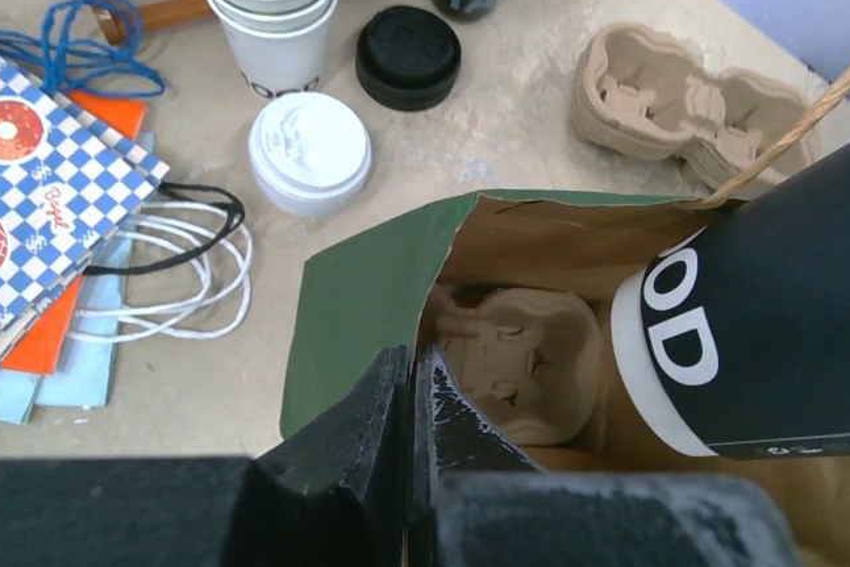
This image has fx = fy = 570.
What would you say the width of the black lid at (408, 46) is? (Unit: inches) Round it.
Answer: It measures about 3 in.
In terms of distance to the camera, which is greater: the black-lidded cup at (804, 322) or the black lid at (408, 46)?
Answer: The black lid is more distant.
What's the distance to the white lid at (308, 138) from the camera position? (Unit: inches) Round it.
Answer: Its depth is about 17 in.
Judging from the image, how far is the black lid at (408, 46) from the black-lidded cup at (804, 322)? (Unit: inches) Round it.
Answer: Just about 16 in.
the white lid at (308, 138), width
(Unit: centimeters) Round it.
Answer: It measures about 9 cm.
